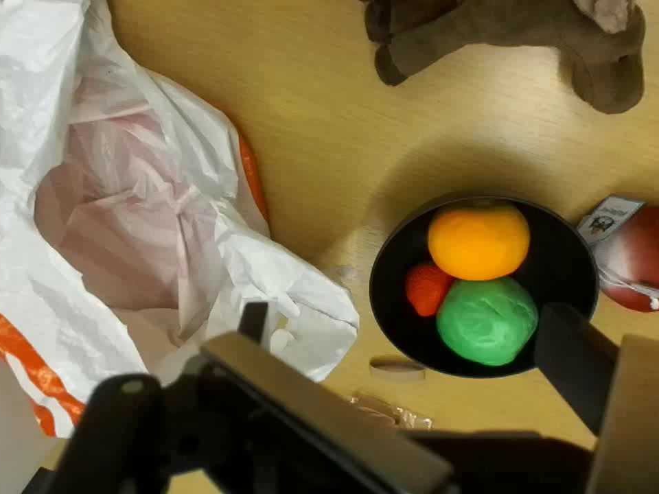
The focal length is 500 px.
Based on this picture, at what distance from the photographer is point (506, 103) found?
1.290 ft

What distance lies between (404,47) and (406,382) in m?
0.35

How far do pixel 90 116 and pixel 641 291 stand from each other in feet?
1.42

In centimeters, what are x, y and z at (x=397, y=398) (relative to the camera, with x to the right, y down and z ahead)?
(7.6, 17.1, 57.0)

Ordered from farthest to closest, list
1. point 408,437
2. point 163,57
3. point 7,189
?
point 163,57 > point 7,189 > point 408,437

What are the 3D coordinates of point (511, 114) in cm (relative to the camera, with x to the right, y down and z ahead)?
(14.1, -10.2, 39.6)

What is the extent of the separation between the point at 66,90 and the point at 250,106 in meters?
0.14

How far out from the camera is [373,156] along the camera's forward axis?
432 mm

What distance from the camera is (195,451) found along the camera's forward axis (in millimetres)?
112

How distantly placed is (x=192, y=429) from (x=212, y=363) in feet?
0.05

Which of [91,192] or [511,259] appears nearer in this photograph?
[511,259]

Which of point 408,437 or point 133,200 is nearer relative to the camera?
point 408,437

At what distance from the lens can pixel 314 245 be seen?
1.604 ft

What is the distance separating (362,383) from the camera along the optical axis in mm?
568

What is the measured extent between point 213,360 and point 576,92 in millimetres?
359

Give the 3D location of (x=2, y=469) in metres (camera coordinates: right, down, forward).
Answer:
(-0.375, 0.256, 0.562)

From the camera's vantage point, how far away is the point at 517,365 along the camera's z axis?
43.1 cm

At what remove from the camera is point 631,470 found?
77mm

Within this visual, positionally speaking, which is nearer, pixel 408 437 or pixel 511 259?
pixel 408 437

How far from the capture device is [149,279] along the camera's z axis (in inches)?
19.50

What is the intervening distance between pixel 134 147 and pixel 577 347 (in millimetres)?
393

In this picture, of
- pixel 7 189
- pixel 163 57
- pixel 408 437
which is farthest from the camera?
pixel 163 57

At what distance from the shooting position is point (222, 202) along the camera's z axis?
428mm
